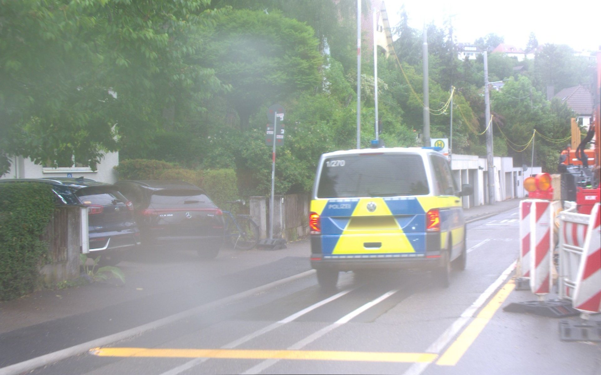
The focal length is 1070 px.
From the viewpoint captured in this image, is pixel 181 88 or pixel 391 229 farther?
pixel 181 88

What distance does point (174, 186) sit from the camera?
64.2 feet

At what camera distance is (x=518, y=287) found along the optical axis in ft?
48.7

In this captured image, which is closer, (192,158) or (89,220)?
(89,220)

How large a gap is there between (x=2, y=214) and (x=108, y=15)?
9.08 ft

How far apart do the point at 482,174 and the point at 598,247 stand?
2267 inches

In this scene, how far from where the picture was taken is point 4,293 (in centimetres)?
1295

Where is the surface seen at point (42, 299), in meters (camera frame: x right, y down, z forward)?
(-3.20, 1.44, 13.38)

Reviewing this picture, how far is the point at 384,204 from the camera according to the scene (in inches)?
544

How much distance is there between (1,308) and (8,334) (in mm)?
1966

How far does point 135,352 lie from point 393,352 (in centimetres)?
234

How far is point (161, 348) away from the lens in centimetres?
1000

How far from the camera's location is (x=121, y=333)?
10730mm

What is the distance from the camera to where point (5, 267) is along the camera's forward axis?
1292 cm

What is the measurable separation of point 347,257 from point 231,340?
3791 millimetres

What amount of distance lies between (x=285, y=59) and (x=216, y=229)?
780 centimetres

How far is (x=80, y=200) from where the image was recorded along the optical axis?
1710cm

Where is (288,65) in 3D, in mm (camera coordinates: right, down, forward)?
(-245, -2872, 26106)

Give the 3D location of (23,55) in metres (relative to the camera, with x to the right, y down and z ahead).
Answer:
(-2.84, -1.32, 11.05)

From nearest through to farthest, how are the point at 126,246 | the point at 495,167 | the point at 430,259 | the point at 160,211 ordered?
1. the point at 430,259
2. the point at 126,246
3. the point at 160,211
4. the point at 495,167

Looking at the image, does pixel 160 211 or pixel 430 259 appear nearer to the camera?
pixel 430 259

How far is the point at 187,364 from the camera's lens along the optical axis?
29.9 ft

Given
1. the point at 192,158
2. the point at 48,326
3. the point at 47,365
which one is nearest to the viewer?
the point at 47,365
